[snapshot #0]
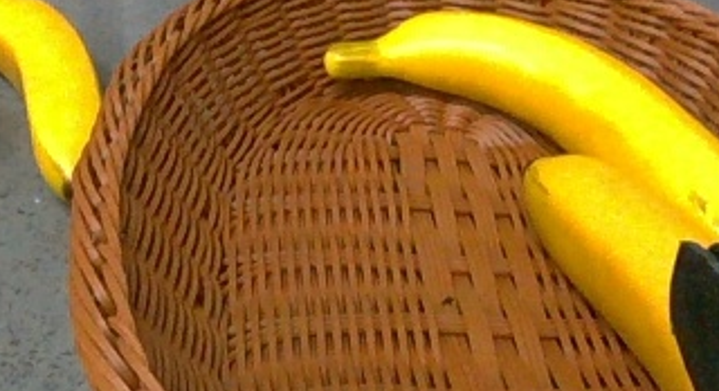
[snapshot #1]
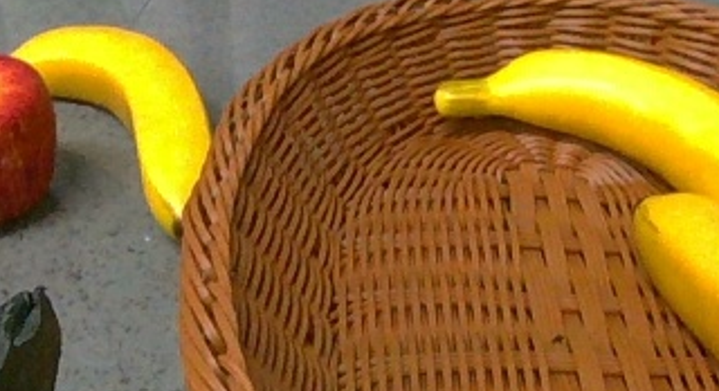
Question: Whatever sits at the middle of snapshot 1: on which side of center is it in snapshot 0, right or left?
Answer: Left

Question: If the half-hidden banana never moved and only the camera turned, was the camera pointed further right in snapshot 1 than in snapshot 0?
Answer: No

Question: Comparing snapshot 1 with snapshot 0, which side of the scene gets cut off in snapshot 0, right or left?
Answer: Left

